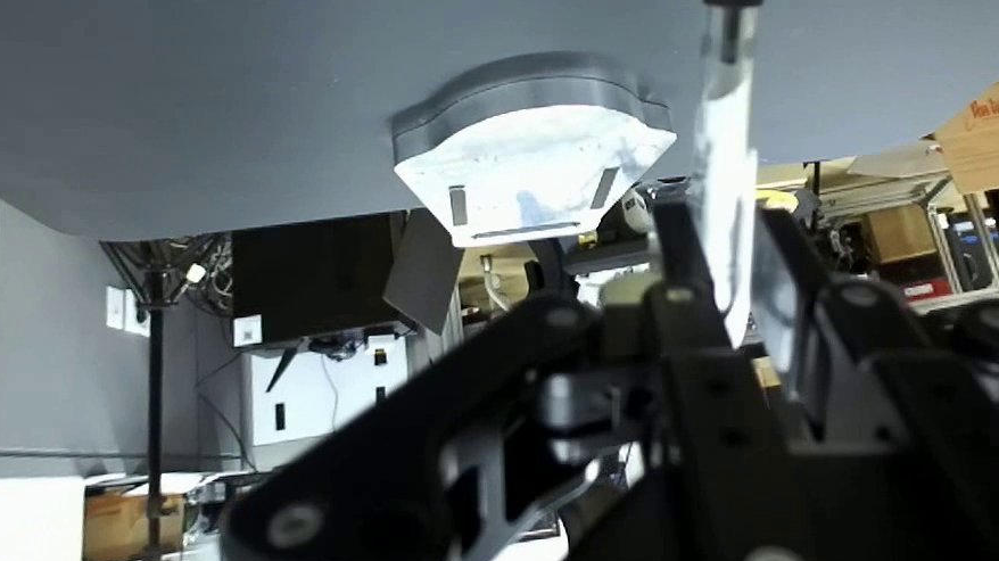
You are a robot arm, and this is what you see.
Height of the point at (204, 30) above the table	0.0 inches
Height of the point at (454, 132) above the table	0.8 inches
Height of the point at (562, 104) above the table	0.7 inches
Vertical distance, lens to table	8.5 inches
